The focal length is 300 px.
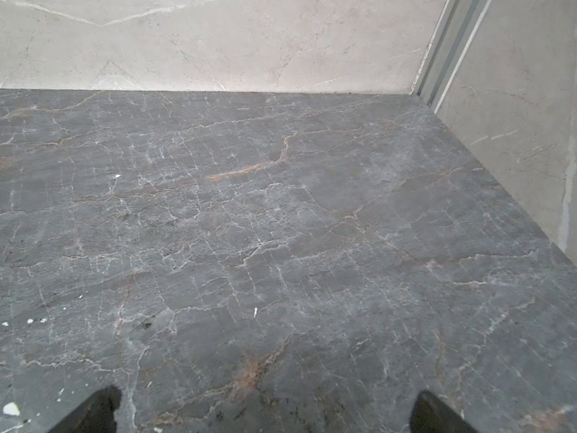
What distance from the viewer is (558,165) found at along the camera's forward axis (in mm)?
328

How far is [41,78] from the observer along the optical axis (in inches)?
14.17

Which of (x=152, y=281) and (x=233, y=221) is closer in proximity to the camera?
(x=152, y=281)

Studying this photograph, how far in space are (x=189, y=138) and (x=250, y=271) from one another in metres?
0.170

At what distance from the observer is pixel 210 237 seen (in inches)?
9.09

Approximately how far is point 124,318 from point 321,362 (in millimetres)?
123

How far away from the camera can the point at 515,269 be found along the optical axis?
0.247m

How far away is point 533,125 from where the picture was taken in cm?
34.9

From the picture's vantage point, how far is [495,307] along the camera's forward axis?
0.723 ft

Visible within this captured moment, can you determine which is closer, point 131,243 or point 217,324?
point 217,324

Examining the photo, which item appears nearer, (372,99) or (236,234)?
(236,234)

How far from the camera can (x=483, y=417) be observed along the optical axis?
17.0cm

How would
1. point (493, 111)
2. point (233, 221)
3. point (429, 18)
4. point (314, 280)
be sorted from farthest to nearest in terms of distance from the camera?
point (429, 18) > point (493, 111) > point (233, 221) > point (314, 280)

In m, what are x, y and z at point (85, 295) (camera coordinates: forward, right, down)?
(0.185, -0.132, 0.048)

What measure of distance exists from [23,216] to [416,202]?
12.98 inches

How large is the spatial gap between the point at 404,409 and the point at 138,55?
1.411ft

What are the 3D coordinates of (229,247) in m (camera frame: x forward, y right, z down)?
(0.226, -0.046, 0.023)

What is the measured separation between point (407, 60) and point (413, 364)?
402 mm

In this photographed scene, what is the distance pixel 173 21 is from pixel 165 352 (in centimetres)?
35.0

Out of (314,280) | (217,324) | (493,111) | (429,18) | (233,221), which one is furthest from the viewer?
(429,18)

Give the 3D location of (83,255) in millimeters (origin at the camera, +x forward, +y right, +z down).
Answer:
(204, -146, 27)

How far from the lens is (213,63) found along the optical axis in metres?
0.394

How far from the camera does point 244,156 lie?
305mm
